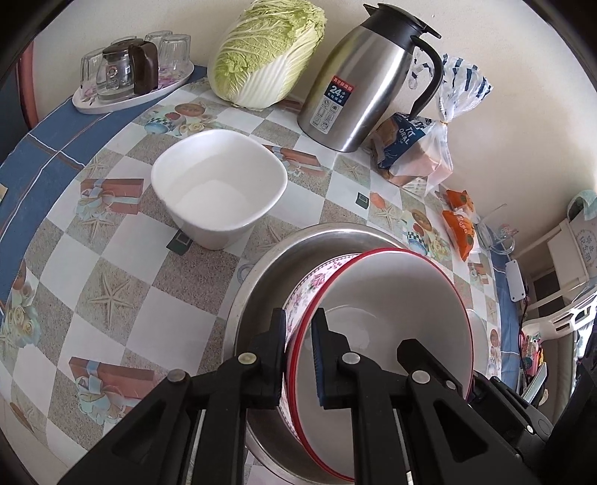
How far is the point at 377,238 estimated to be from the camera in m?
0.210

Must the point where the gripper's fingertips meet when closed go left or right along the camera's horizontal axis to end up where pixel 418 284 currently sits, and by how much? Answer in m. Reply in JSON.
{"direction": "right", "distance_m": 0.071}

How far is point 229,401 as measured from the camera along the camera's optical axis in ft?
0.186

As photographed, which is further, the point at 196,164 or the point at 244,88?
the point at 244,88

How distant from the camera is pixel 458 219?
35.4cm

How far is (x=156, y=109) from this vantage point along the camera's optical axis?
254 mm

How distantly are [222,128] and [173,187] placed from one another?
15.0cm

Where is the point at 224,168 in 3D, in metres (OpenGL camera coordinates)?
(-0.079, 0.095, -0.226)

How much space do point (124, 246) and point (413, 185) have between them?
434 millimetres

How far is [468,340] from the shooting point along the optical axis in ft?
0.330

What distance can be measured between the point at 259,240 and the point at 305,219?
0.063m

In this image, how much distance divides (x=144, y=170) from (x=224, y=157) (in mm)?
104

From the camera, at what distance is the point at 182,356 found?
6.22 inches

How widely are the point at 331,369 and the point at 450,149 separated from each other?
0.551m

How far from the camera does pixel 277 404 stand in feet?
0.214

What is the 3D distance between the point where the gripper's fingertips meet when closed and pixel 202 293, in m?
0.101

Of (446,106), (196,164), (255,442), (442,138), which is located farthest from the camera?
(442,138)

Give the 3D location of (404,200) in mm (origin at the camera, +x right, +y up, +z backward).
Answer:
(187, 98, -361)

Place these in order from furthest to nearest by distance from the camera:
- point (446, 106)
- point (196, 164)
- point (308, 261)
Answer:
point (446, 106) → point (196, 164) → point (308, 261)

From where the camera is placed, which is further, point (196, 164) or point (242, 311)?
point (196, 164)

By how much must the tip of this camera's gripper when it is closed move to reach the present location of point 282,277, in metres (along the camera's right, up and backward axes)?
(-0.011, 0.020, -0.033)

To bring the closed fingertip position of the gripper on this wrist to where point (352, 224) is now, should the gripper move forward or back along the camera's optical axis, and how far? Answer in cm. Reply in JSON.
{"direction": "forward", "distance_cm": 7.2}

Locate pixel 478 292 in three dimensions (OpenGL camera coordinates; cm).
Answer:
(36.2, -7.3, -35.0)

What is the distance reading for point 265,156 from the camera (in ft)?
0.663

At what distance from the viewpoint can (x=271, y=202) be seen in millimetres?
176

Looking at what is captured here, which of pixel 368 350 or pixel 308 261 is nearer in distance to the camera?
pixel 368 350

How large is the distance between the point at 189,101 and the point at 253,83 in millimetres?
121
